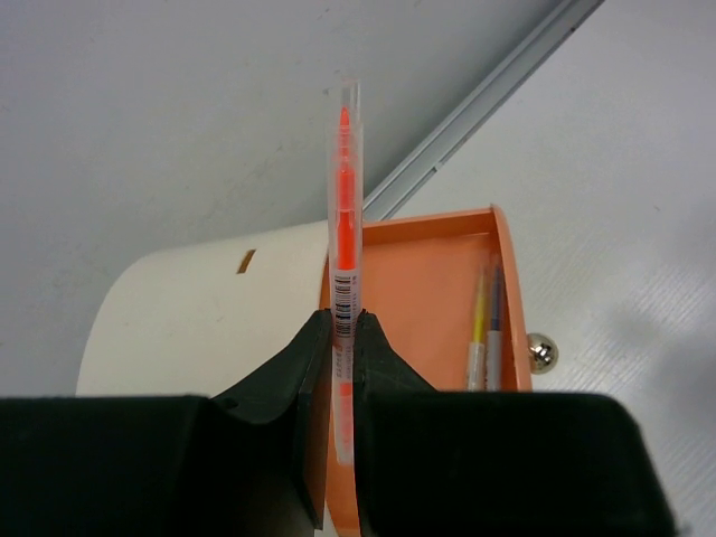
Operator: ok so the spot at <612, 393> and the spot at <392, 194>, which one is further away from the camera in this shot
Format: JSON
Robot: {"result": "spot at <392, 194>"}
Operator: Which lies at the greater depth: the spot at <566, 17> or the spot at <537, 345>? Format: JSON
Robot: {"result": "spot at <566, 17>"}
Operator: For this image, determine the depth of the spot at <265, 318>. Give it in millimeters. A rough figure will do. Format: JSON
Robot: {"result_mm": 241}
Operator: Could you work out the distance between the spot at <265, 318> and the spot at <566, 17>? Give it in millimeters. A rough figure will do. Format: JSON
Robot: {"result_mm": 593}
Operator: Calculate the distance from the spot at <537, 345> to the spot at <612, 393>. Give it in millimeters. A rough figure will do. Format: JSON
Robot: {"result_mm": 222}
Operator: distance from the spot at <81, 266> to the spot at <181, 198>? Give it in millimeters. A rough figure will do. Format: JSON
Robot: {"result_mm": 108}
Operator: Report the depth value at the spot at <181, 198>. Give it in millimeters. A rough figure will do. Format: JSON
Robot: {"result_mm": 421}
